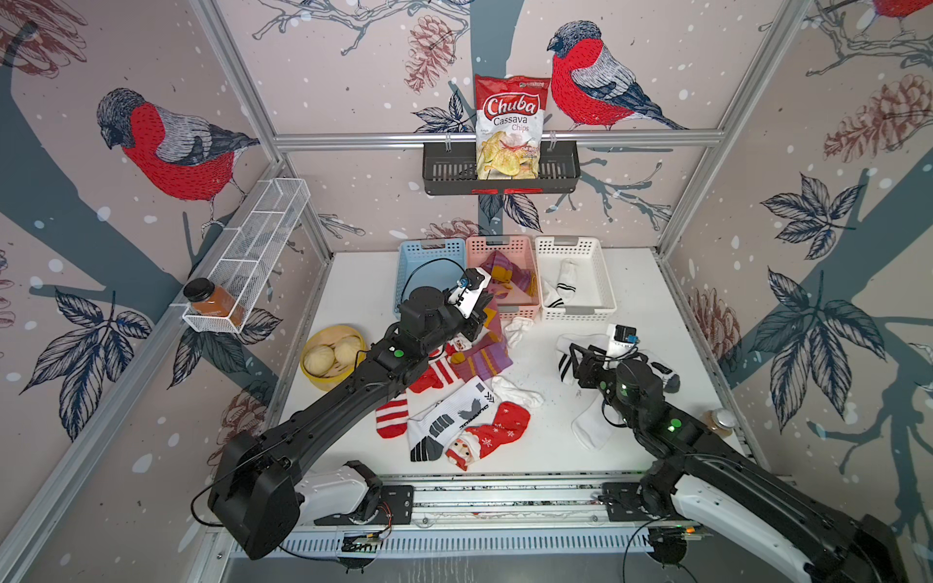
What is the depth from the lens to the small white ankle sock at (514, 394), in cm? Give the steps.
Edges: (490, 384), (539, 404)
True size ≈ 12.7 cm
Size in pixels = √((539 - 490)² + (404 - 384)²) = 53 px
Focal length ≈ 350 px
Depth = focal length · true size / size in pixels = 350 · 12.7 / 53 = 83.9 cm
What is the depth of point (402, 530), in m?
0.719
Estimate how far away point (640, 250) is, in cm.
122.5
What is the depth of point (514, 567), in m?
0.683
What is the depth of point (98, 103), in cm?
54.0
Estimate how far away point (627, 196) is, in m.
1.146
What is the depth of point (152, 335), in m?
0.599
